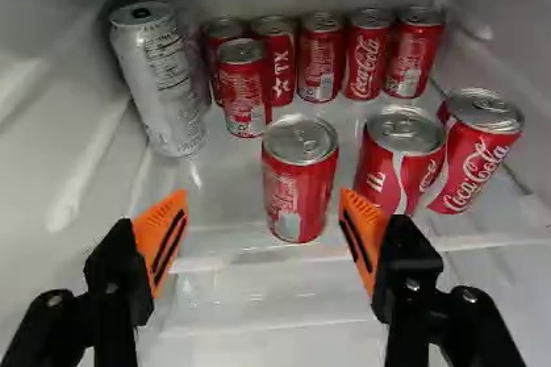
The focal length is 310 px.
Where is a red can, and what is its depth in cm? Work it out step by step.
Location: (300, 180)
Edges: (263, 179), (334, 179)
Apparent size = 334 - 263 = 71 px
Actual size ≈ 5.2 cm
Distance = focal length · actual size / apparent size = 310 · 5.2 / 71 = 22.7 cm
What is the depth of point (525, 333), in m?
0.313
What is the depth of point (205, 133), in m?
0.378
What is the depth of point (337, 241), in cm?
28.3
